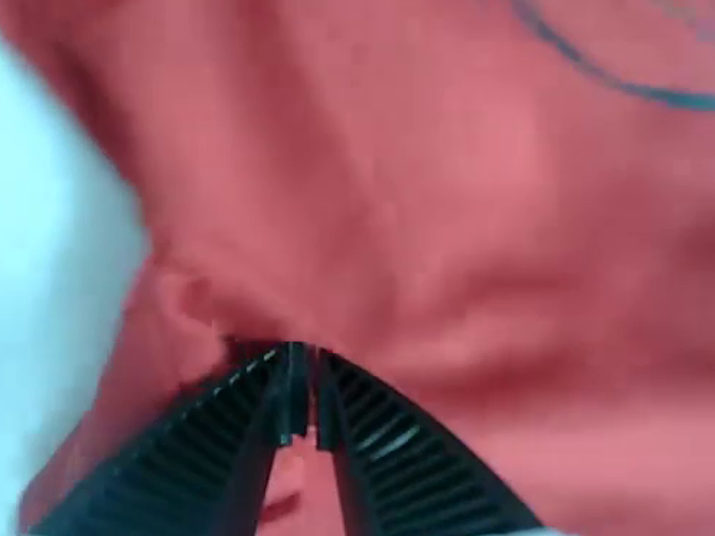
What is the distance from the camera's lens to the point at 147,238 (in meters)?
0.12

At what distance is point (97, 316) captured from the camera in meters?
0.12

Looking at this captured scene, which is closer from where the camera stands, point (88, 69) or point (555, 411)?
point (88, 69)

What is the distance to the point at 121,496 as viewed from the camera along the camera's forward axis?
0.288 feet

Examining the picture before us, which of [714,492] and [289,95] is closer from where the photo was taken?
[289,95]

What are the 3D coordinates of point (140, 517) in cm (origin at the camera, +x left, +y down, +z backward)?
(2.8, 3.3, -8.5)

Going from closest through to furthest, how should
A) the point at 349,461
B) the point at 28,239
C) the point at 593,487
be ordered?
1. the point at 349,461
2. the point at 28,239
3. the point at 593,487

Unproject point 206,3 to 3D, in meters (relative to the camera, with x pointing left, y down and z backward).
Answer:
(0.027, -0.048, -0.117)

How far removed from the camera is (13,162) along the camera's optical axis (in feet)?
0.40

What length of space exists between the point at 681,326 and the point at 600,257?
0.081 ft

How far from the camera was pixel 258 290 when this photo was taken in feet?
0.42

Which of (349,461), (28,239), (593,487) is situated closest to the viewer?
(349,461)

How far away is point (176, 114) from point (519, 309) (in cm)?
8.0

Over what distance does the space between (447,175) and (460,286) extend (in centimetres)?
2.3

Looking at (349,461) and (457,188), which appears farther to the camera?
(457,188)

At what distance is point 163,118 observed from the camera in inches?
4.66

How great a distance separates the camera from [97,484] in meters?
0.09

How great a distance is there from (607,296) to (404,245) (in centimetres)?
4.7

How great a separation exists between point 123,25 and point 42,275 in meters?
0.05

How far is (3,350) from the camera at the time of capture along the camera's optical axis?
12.3 cm

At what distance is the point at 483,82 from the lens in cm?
12.9

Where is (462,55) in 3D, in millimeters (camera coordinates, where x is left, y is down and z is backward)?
(-20, -41, -126)
